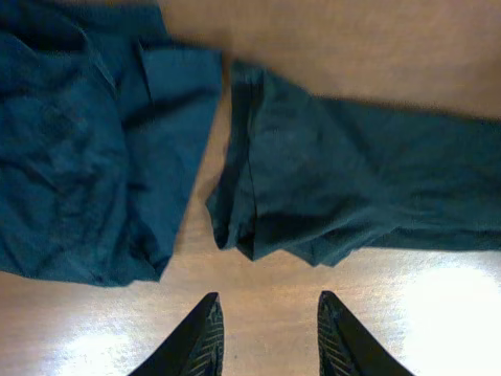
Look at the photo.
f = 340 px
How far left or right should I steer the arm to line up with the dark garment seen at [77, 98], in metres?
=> left by 0.156
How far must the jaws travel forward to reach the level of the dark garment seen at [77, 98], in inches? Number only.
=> 8.0
